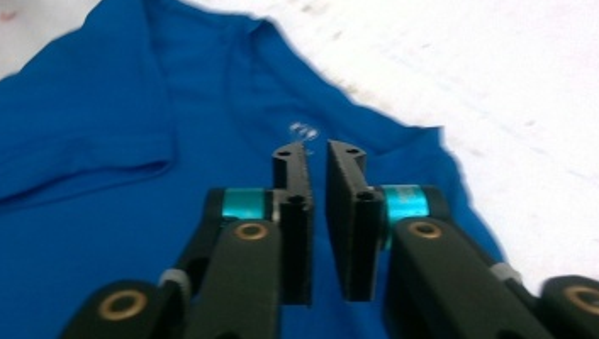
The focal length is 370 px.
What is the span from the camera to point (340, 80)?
22.4cm

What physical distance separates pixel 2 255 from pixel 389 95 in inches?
8.64

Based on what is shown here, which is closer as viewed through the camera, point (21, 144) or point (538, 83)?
point (21, 144)

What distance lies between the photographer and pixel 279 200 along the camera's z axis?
0.082 m

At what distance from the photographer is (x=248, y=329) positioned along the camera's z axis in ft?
0.158

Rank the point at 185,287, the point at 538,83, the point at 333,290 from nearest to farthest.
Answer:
1. the point at 185,287
2. the point at 333,290
3. the point at 538,83

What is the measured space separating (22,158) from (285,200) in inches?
7.18

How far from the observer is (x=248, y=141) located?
0.199m

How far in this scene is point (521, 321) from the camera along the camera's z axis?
51 millimetres

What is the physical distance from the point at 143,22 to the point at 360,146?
0.148 m

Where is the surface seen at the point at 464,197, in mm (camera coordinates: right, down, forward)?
(76, 13, 176)

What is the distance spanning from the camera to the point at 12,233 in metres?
0.173

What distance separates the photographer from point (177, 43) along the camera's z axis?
233mm

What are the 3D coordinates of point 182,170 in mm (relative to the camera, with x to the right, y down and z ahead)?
(-62, 0, 192)

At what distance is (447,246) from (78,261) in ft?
0.550

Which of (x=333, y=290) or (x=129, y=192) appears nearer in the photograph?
(x=333, y=290)

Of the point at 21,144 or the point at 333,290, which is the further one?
the point at 21,144

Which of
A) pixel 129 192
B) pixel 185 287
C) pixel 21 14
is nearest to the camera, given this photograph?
pixel 185 287

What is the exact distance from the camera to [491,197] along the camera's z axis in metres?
0.192

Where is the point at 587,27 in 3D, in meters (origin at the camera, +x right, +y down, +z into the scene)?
(0.185, -0.091, 0.249)

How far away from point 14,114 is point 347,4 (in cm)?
21.9

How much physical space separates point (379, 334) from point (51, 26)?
0.276 meters

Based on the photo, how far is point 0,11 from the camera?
24.8 cm
